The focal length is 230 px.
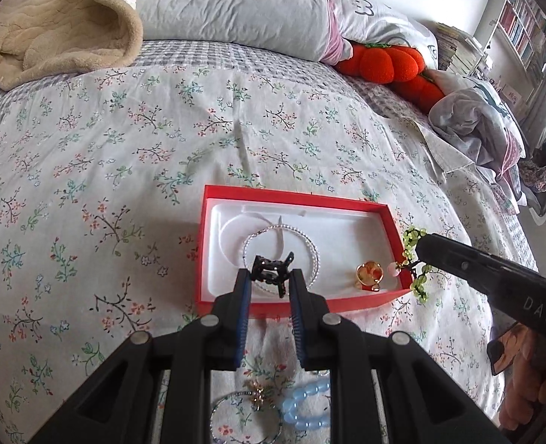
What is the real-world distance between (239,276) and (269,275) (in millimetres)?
18

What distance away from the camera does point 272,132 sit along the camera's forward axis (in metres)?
0.343

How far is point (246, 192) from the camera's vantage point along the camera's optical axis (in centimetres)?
18.3

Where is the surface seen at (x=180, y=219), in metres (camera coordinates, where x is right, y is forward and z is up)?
(-0.088, 0.208, 0.002)

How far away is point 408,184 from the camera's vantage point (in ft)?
1.162

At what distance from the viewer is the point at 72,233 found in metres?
0.164

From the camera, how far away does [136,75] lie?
0.915 feet

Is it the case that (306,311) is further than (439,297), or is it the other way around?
(439,297)

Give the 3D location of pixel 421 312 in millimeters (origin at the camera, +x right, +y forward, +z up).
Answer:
(179, 221, -110)

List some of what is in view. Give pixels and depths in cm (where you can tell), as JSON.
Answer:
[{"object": "pearl bracelet", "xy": [311, 251]}, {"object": "beige blanket", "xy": [53, 32]}, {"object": "gold ring", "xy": [368, 275]}, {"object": "red box", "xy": [205, 245]}, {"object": "gold charm", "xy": [257, 395], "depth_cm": 14.8}, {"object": "light blue bead bracelet", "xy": [308, 406]}]

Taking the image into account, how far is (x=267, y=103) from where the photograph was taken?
1.150ft

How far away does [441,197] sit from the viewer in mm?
367

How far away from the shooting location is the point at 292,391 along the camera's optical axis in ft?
0.489

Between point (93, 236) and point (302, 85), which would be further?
point (302, 85)

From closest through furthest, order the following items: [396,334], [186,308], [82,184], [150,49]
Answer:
[396,334] < [186,308] < [82,184] < [150,49]

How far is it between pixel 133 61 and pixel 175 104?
0.551ft

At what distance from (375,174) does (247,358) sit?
31.9cm

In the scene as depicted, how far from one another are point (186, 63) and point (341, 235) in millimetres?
390
